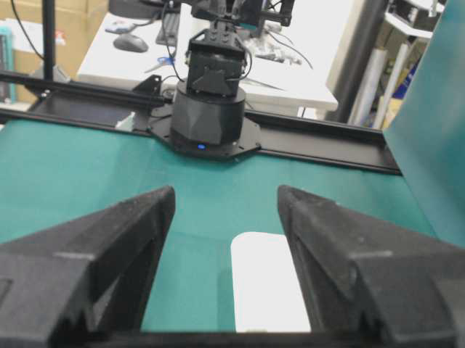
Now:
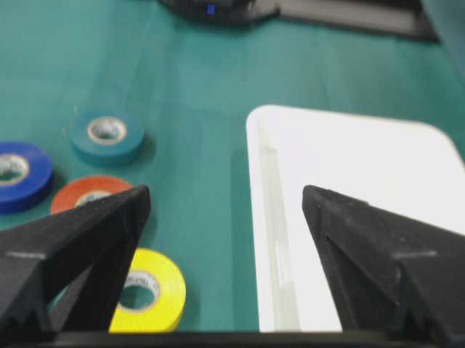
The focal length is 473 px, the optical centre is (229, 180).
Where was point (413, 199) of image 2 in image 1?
hidden
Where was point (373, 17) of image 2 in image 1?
[342, 152]
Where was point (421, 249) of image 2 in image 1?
on the gripper
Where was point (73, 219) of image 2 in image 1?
on the gripper
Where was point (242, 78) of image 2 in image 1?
[227, 207]
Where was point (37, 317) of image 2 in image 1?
on the gripper
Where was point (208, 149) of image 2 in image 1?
[196, 270]
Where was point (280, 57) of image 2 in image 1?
[261, 188]
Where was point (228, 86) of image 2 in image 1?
[215, 214]
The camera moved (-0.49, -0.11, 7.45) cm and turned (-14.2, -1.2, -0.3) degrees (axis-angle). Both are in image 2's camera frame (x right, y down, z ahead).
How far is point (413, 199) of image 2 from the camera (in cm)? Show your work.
Match in image 1: hidden, so can't triangulate
Depth ≈ 48.9 cm
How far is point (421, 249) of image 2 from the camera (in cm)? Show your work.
Match in image 1: it moves with the camera, so can't triangulate
Depth ≈ 8.9 cm
